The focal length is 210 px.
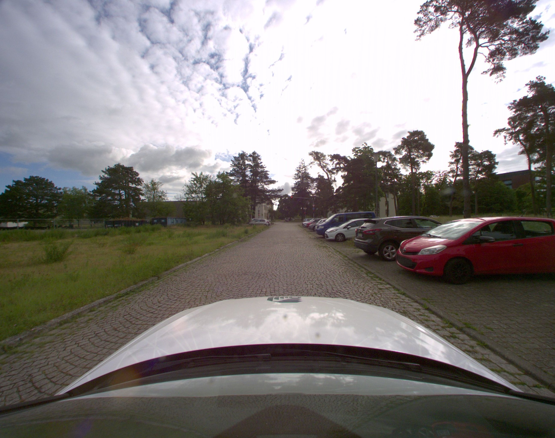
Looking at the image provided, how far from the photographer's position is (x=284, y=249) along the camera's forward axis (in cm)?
1003

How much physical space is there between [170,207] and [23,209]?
139ft

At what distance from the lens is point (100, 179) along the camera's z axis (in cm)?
5728

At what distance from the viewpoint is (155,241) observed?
13.9 m

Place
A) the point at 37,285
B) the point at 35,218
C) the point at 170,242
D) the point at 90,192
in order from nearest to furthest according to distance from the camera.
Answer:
1. the point at 37,285
2. the point at 170,242
3. the point at 90,192
4. the point at 35,218

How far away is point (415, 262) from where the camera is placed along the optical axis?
513cm

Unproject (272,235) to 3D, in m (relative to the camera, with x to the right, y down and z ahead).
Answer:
(-0.77, 1.62, 18.95)

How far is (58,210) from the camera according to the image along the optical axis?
219ft

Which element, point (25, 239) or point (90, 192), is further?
point (90, 192)

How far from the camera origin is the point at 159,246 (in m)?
12.4

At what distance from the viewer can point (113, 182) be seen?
61.6 meters

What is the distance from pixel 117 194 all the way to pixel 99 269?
2744 inches

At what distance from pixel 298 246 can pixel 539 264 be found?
835 cm

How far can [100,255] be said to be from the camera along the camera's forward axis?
9678 millimetres

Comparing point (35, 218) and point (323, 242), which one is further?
point (35, 218)

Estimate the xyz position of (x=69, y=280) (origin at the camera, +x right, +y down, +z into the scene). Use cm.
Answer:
(-543, 160, 533)

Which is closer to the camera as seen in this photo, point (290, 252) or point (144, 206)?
point (290, 252)

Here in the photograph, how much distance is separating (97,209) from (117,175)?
1060 centimetres

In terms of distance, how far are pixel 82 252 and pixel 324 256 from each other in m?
11.7

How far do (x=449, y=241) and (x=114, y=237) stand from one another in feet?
77.9

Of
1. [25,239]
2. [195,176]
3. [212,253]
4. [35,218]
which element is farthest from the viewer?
[35,218]

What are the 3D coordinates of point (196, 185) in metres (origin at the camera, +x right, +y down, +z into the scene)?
(-15.21, -5.70, 37.25)

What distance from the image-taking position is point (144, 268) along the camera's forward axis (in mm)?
6195
